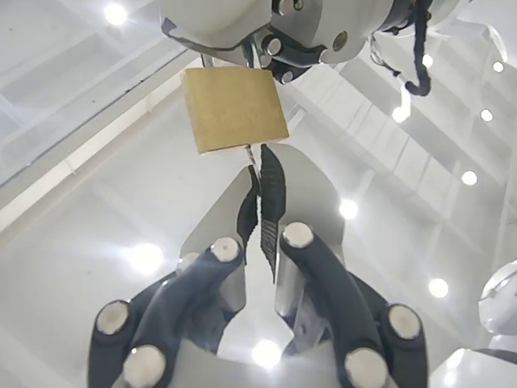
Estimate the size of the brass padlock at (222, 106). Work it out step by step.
Real size ≈ 4.5 cm
Opposite edges: (188, 112), (278, 97)
Size in pixels = sqrt((278 - 188)^2 + (112 - 97)^2) = 91 px
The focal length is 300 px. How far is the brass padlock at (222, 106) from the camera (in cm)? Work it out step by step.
Distance = focal length * real size / size in pixels = 300 * 4.5 / 91 = 14.8 cm
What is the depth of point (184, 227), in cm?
286.0
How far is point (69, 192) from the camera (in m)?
2.763
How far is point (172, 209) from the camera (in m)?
2.891
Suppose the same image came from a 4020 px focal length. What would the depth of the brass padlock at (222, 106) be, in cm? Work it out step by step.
Distance = focal length * real size / size in pixels = 4020 * 4.5 / 91 = 198.8 cm
